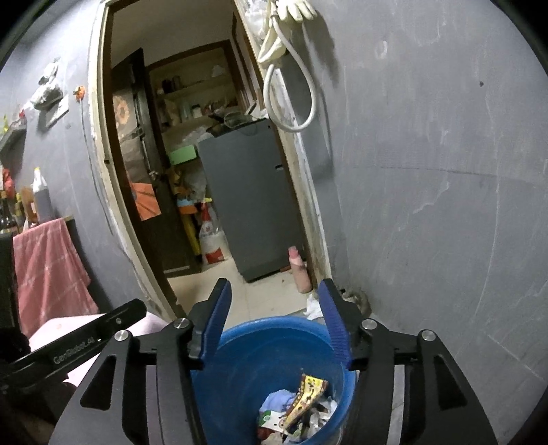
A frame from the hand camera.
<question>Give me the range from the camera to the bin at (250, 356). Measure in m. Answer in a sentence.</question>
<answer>The distance from the camera to the bin at (250, 356) is 0.371 metres.</answer>
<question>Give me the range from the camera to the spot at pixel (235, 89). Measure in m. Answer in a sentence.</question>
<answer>The distance from the camera to the spot at pixel (235, 89) is 1.695 metres.</answer>
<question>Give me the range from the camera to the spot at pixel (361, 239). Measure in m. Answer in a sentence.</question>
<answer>The distance from the camera to the spot at pixel (361, 239) is 0.691 metres.</answer>
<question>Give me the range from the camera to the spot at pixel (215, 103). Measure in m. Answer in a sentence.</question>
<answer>The distance from the camera to the spot at pixel (215, 103) is 1.735 metres.</answer>
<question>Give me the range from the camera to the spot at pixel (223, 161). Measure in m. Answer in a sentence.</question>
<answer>The distance from the camera to the spot at pixel (223, 161) is 1.022 metres.</answer>
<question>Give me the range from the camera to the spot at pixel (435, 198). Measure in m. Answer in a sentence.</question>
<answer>The distance from the camera to the spot at pixel (435, 198) is 0.324 metres.</answer>
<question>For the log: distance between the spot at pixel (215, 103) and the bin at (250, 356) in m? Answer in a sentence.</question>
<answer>Taking depth into account, the spot at pixel (215, 103) and the bin at (250, 356) are 2.073 metres apart.</answer>
